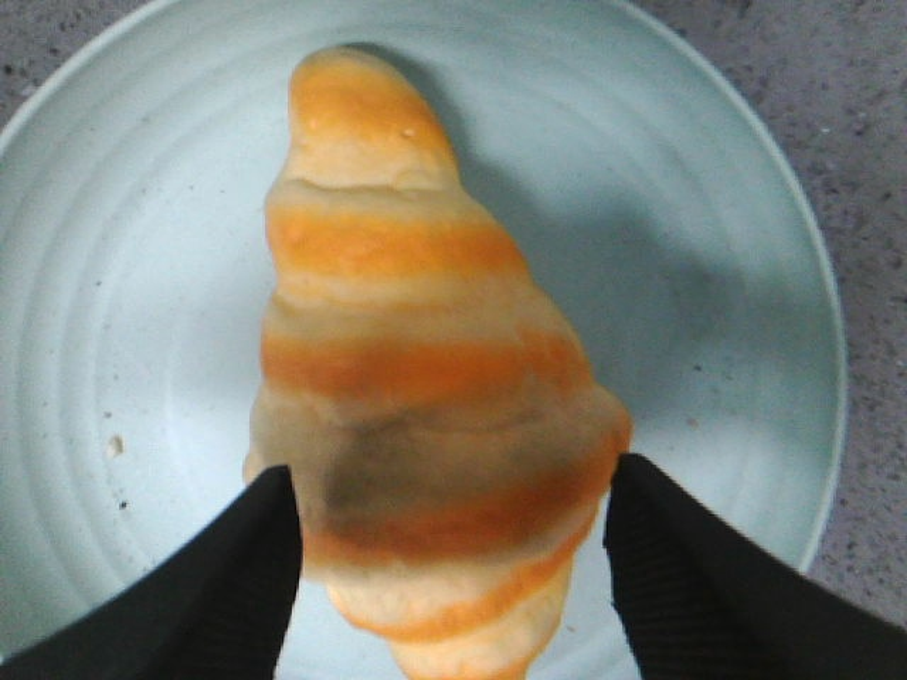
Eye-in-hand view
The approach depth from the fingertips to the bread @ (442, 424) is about 2 cm.
